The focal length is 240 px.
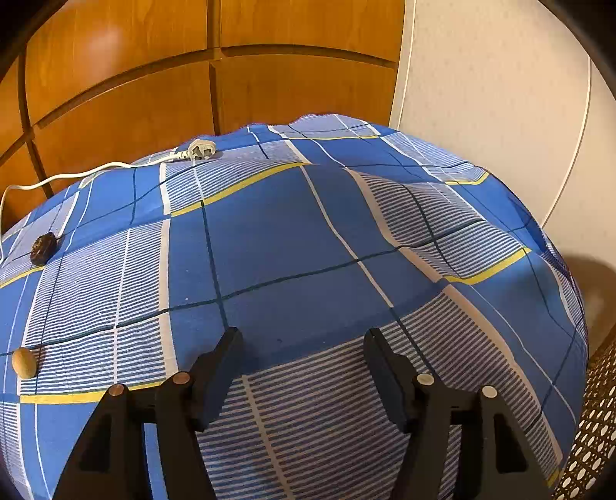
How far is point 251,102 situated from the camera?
0.339m

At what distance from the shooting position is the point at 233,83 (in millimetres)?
299

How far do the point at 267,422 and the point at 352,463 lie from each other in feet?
0.145

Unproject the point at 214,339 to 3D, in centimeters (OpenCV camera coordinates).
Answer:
(-4.8, 3.9, 11.9)

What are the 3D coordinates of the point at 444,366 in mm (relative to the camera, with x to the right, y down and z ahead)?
(79, 55, 107)

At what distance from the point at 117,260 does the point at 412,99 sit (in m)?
0.595

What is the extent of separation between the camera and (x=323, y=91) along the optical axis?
36.9 cm

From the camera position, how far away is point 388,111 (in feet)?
1.489

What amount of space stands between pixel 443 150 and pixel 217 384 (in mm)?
468

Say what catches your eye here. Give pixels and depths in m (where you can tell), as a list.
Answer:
- white plug [200,150]: 0.256 m
- dark fruit [43,249]
- yellow fruit [24,362]

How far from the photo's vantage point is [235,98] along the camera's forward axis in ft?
1.055

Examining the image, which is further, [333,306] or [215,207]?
[215,207]

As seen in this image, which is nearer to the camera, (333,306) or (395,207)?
(333,306)

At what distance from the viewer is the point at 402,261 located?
16.4cm

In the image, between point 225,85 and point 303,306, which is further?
point 225,85

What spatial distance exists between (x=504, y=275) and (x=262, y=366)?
8.16 inches

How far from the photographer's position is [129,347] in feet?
0.358

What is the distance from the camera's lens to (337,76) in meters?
0.352
